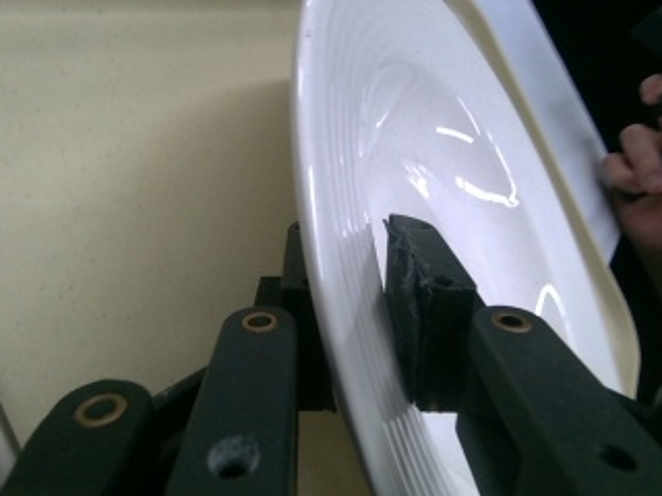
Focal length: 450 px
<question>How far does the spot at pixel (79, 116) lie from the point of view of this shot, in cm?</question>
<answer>10.2 centimetres</answer>
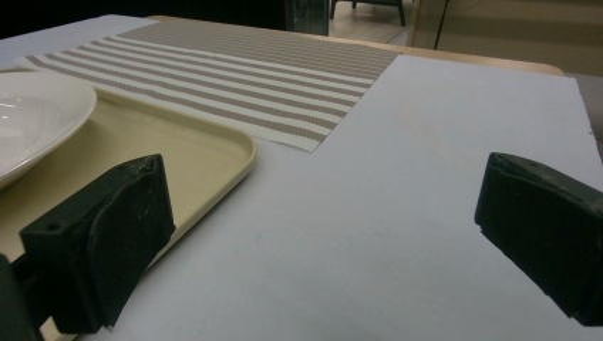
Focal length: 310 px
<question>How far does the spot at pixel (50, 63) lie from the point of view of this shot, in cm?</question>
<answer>41.5 centimetres</answer>
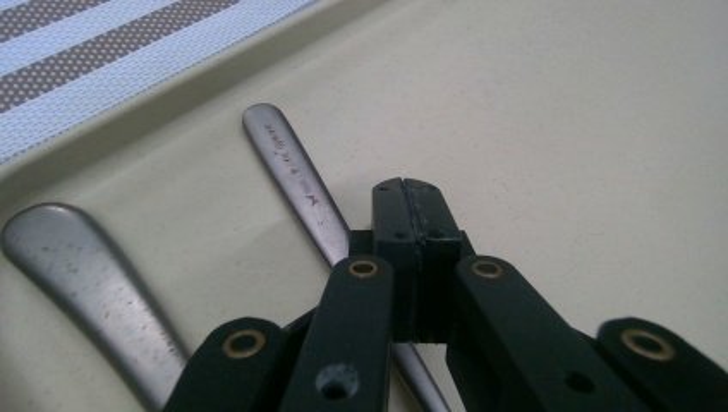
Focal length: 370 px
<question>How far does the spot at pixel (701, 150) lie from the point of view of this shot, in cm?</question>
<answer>15.5 centimetres</answer>
